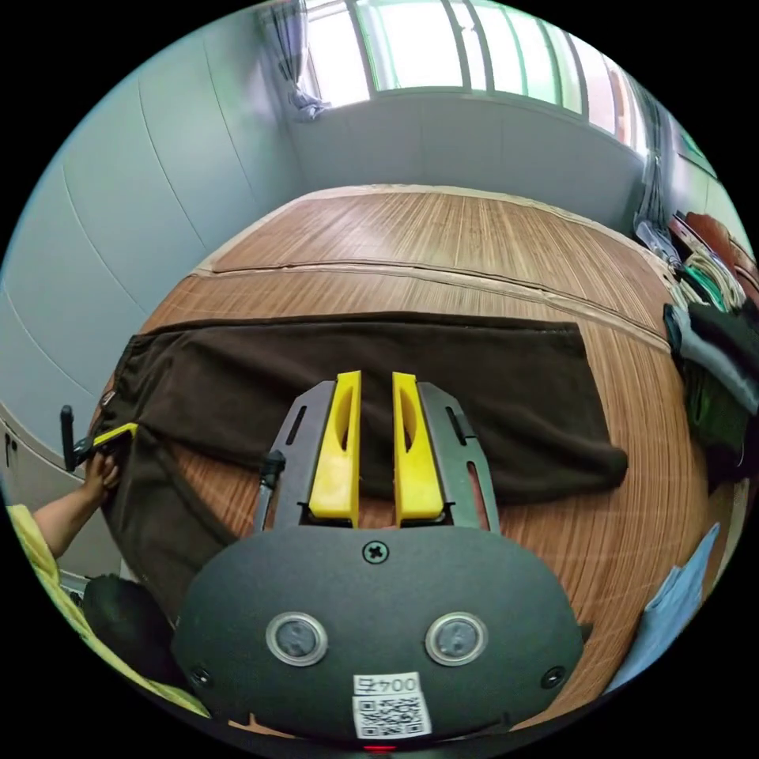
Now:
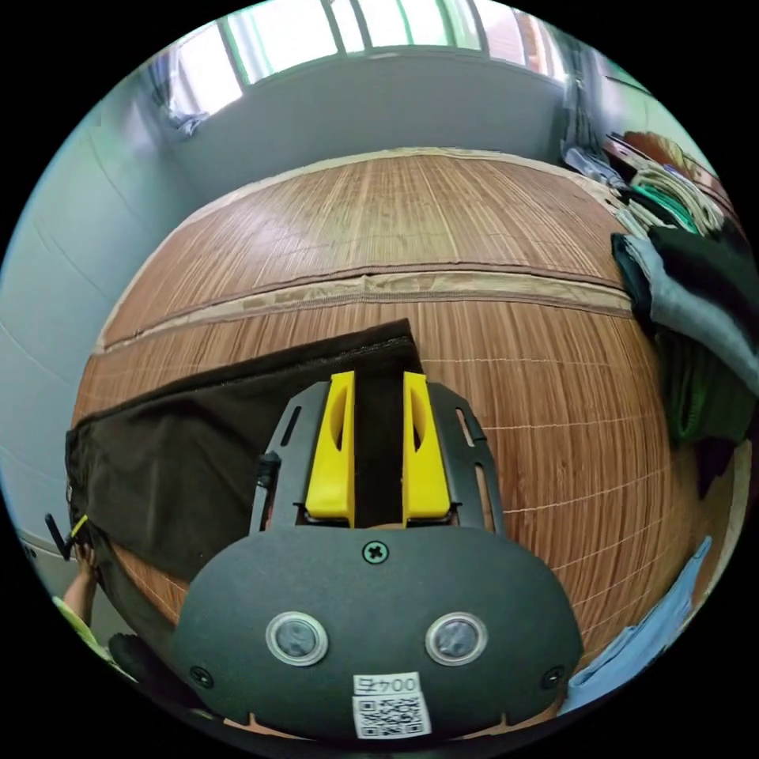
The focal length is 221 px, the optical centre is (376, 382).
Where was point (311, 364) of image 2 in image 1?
[531, 327]
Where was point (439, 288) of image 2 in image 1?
[581, 311]
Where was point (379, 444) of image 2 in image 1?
[574, 375]
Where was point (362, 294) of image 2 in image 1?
[542, 300]
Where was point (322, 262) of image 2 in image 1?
[507, 271]
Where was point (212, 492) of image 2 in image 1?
[457, 391]
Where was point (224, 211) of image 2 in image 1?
[360, 199]
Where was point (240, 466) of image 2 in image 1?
[487, 374]
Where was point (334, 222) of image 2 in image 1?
[500, 246]
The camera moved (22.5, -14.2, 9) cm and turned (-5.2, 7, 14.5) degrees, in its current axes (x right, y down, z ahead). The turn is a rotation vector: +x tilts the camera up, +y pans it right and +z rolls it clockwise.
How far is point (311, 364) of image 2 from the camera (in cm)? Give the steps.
In image 1: (531, 327)
Lens distortion: too large to triangulate
Depth by eye ~ 19.9 cm
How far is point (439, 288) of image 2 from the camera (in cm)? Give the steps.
In image 1: (581, 311)
Lens distortion: too large to triangulate
Depth by eye ~ 22.7 cm
